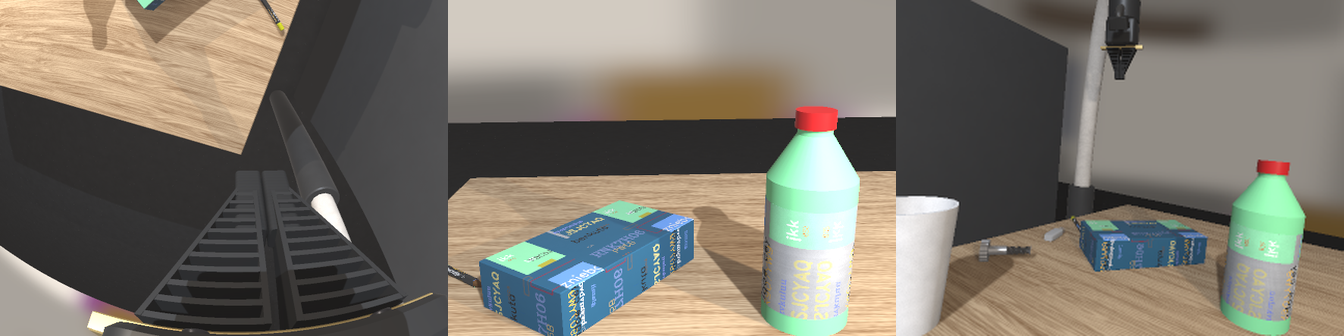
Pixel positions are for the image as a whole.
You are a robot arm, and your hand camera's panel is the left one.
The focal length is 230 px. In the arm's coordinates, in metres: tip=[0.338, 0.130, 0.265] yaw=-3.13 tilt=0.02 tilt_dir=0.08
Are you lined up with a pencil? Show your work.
Pencil: pixel (263, 0)
Going straight down, the gripper lands at: (247, 65)
Gap right in the image ≈ 0.025 m
Gap up in the image ≈ 0.115 m
Image right, in the arm's axes = (cos(yaw), sin(yaw)) = (cos(-3.13), sin(-3.13)) = (-1.000, -0.012)
Image up, in the arm's axes = (-sin(yaw), cos(yaw)) = (0.012, -1.000)
Move = gap right * image right + gap up * image up = 0.025 * (-1.000, -0.012) + 0.115 * (0.012, -1.000) = (-0.024, -0.115) m
Goal = tip + move = (0.338, 0.130) + (-0.024, -0.115) = (0.314, 0.015) m
Distance to move = sqrt((-0.024)^2 + (-0.115)^2) = 0.117 m
Lined up (within 0.02 m)? 0.117 >= 0.02, so no
